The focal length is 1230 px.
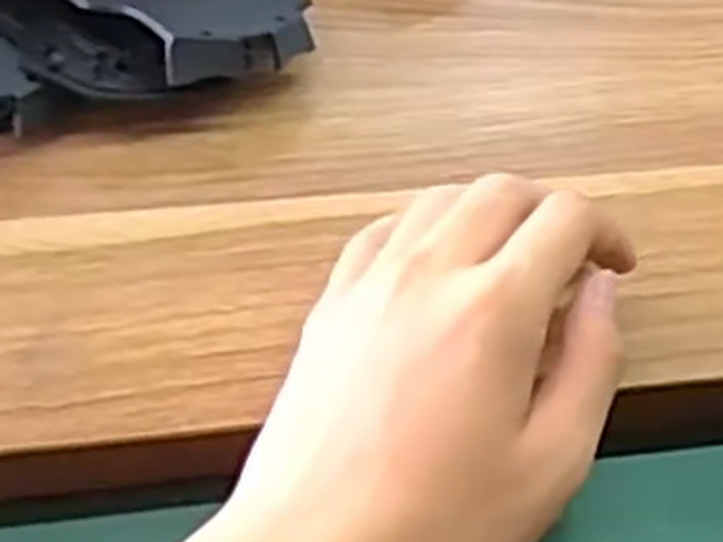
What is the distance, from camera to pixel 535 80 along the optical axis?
47.2 cm

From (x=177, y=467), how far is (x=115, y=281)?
7.0 centimetres

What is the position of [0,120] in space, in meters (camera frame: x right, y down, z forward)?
(-0.123, -0.052, 0.437)

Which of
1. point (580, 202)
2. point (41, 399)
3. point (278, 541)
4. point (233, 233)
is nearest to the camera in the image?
point (278, 541)

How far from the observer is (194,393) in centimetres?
38.3

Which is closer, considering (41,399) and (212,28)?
(41,399)

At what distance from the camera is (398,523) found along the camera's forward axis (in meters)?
0.306

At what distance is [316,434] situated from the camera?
1.063 ft

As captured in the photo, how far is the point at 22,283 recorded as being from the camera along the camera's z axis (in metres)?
0.410

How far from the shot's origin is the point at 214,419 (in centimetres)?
37.9

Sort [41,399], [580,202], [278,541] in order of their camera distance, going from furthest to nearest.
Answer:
[41,399] > [580,202] > [278,541]

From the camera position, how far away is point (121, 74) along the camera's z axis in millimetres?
454

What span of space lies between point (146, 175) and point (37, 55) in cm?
6.2

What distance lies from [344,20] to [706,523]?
0.246 meters

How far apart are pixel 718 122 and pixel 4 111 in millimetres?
257

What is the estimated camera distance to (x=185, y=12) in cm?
45.6

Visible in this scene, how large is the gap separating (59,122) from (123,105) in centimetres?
2.3

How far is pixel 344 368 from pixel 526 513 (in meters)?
0.061

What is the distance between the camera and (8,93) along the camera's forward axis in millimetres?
435

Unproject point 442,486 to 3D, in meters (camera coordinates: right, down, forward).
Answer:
(0.021, 0.054, 0.311)

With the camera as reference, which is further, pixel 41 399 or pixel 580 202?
pixel 41 399

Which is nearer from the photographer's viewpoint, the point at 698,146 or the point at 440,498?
the point at 440,498

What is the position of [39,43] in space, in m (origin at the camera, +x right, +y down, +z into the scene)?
(-0.117, -0.083, 0.460)
